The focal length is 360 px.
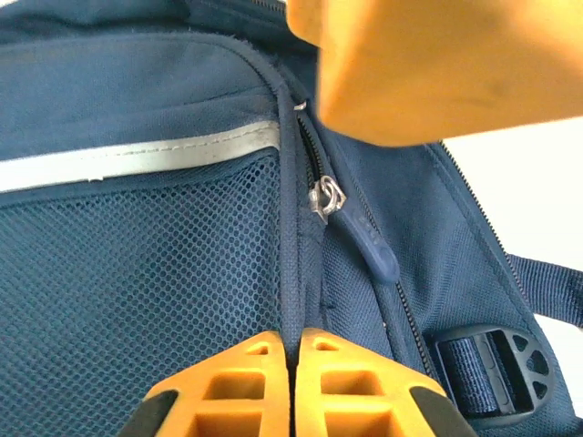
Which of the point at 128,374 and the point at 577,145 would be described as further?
the point at 577,145

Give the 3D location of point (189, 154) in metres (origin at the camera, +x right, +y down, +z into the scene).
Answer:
(-0.034, -0.022, 0.123)

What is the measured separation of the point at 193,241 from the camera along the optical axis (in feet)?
0.381

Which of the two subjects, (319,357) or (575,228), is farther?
(575,228)

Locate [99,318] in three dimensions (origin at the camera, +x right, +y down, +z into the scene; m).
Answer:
(-0.060, 0.032, 0.113)

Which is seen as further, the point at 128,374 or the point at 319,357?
the point at 128,374

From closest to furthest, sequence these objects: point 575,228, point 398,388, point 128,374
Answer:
point 398,388 < point 128,374 < point 575,228

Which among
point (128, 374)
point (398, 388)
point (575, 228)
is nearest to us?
point (398, 388)

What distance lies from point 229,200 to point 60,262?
2.40 inches

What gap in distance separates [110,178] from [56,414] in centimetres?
7.6

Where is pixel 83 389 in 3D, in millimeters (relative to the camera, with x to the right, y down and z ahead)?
(-62, 52, 108)

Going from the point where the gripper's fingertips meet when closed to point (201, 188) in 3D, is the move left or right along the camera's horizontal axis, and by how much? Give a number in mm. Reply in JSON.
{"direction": "left", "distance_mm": 31}

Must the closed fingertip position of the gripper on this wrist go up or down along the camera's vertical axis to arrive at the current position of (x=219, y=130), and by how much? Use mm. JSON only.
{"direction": "up", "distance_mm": 65}

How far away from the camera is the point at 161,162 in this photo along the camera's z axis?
0.123 metres

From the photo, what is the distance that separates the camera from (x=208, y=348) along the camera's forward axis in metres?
0.106

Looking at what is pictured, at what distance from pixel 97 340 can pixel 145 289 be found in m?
0.021

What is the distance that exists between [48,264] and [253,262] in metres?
0.071

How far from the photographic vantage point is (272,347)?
8.1 cm

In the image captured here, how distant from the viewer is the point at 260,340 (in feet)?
0.275

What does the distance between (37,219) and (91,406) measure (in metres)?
0.066

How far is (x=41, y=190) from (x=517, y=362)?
7.24 inches

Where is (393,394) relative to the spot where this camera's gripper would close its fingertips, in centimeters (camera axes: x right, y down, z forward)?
(1.6, -0.4, -3.2)

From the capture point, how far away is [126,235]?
4.70 inches

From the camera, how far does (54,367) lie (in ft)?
0.360

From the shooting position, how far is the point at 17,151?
13.0 centimetres

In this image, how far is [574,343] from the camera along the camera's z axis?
0.152m

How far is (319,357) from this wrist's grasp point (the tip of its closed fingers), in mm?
20
